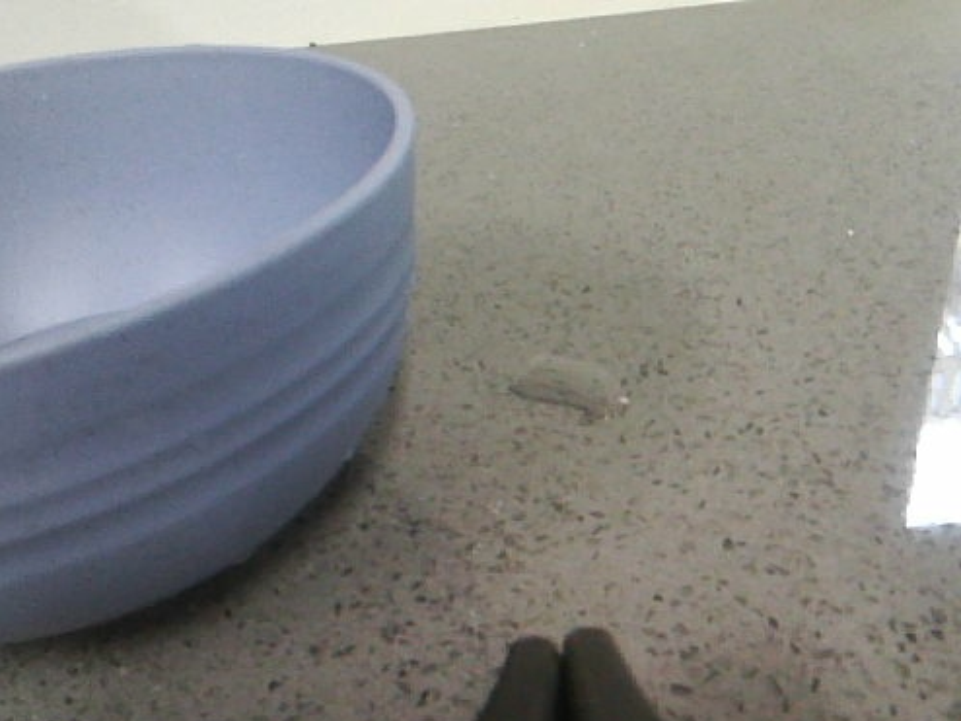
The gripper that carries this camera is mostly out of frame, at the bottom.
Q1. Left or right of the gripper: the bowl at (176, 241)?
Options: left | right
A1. left

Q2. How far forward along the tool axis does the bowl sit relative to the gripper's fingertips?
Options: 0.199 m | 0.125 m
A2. 0.125 m

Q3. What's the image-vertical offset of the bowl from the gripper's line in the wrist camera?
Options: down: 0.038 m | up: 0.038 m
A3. up: 0.038 m

